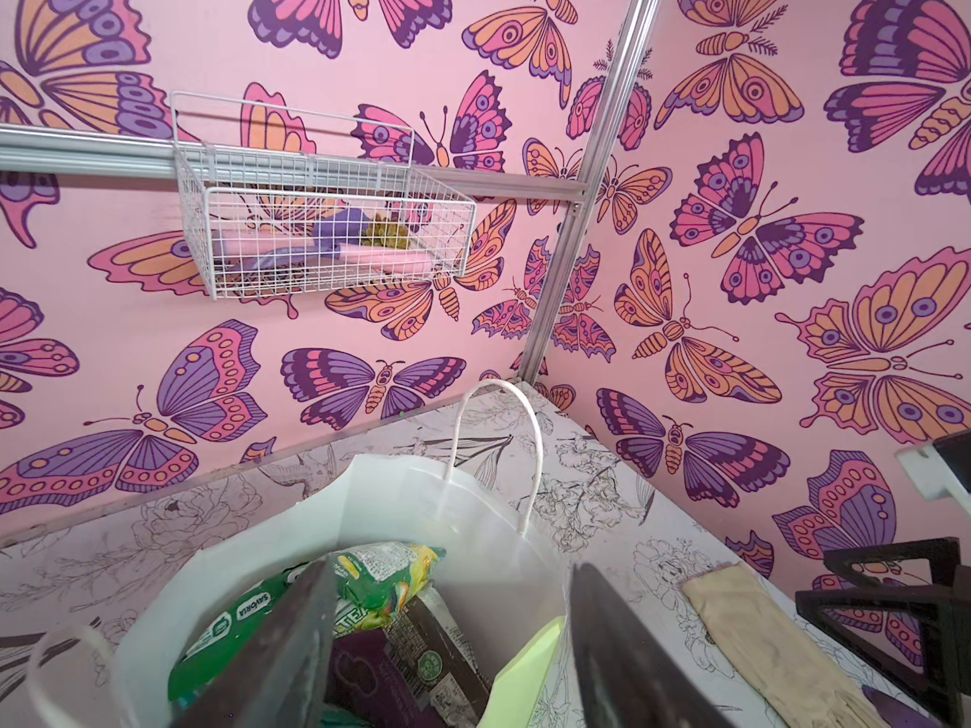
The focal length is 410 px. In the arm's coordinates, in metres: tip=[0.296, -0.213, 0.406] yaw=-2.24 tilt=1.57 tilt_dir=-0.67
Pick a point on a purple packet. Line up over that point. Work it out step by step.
Purple packet: pixel (359, 668)
Going straight down, the gripper lands: below the picture
Offset right in the picture ≈ -0.027 m
Offset up in the picture ≈ 0.114 m
Picture right, in the arm's axes = (cos(yaw), sin(yaw)) = (cos(-2.24), sin(-2.24)) = (-0.620, -0.784)
Picture up, in the arm's axes = (-sin(yaw), cos(yaw)) = (0.784, -0.620)
Move = offset right * picture right + offset up * picture up = -0.027 * (-0.620, -0.784) + 0.114 * (0.784, -0.620) = (0.106, -0.050) m
Target = tip + move = (0.296, -0.213) + (0.106, -0.050) = (0.402, -0.263) m
Distance to move = sqrt(0.106^2 + (-0.050)^2) = 0.117 m
Already lined up (within 0.02 m)? 0.117 >= 0.02, so no
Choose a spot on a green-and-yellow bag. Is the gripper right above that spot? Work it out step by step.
Green-and-yellow bag: pixel (377, 575)
Going straight down, the gripper lands: below the picture
Offset right in the picture ≈ -0.022 m
Offset up in the picture ≈ 0.112 m
Picture right, in the arm's axes = (cos(yaw), sin(yaw)) = (cos(-2.24), sin(-2.24)) = (-0.620, -0.784)
Picture up, in the arm's axes = (-sin(yaw), cos(yaw)) = (0.784, -0.620)
Move = offset right * picture right + offset up * picture up = -0.022 * (-0.620, -0.784) + 0.112 * (0.784, -0.620) = (0.101, -0.052) m
Target = tip + move = (0.296, -0.213) + (0.101, -0.052) = (0.397, -0.265) m
Distance to move = sqrt(0.101^2 + (-0.052)^2) = 0.114 m
Lined up (within 0.02 m)? 0.114 >= 0.02, so no
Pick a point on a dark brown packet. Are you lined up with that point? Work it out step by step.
Dark brown packet: pixel (432, 643)
Going straight down, the gripper lands: below the picture
Offset right in the picture ≈ 0.023 m
Offset up in the picture ≈ 0.110 m
Picture right, in the arm's axes = (cos(yaw), sin(yaw)) = (cos(-2.24), sin(-2.24)) = (-0.620, -0.784)
Picture up, in the arm's axes = (-sin(yaw), cos(yaw)) = (0.784, -0.620)
Move = offset right * picture right + offset up * picture up = 0.023 * (-0.620, -0.784) + 0.110 * (0.784, -0.620) = (0.072, -0.086) m
Target = tip + move = (0.296, -0.213) + (0.072, -0.086) = (0.368, -0.299) m
Distance to move = sqrt(0.072^2 + (-0.086)^2) = 0.112 m
Lined up (within 0.02 m)? 0.112 >= 0.02, so no
